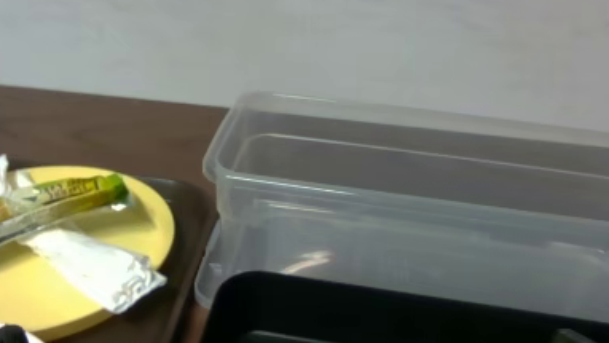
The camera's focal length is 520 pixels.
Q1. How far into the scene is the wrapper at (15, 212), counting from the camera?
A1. 0.330 metres.

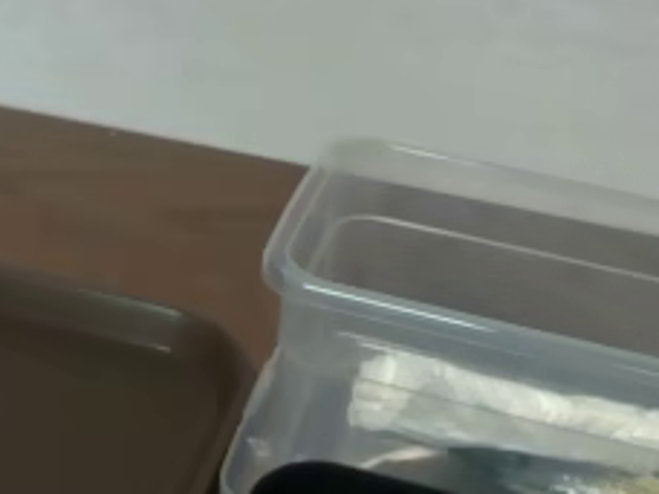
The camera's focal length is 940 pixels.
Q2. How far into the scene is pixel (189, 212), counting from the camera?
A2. 0.546 metres.

